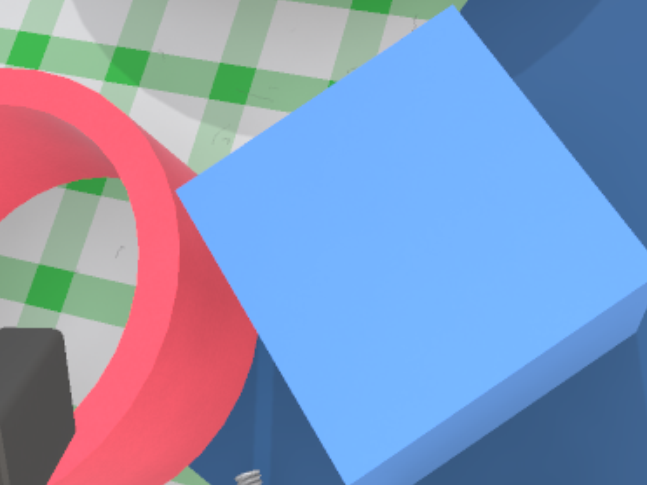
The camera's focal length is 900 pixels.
Which of the spot at pixel 190,389 and the cube at 421,255 is at the front, depth-wise? the cube at 421,255
How far from the camera would you say the spot at pixel 53,264 is? Roughly is fine. 9 in
Estimate the depth separation of the spot at pixel 267,91 relative to the spot at pixel 279,259. Roughly is fine. 3 in
